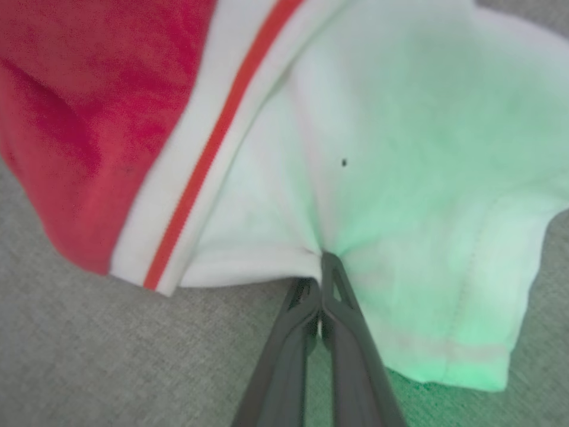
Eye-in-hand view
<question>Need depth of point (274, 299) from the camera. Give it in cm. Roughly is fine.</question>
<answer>10</answer>
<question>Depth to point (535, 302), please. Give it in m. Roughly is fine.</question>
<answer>0.10</answer>
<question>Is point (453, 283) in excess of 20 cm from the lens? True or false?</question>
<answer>False.</answer>
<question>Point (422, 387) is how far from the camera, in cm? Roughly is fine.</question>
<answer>10</answer>
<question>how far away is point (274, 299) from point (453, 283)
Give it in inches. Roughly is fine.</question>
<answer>2</answer>
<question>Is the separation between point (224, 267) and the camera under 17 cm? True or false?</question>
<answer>True.</answer>
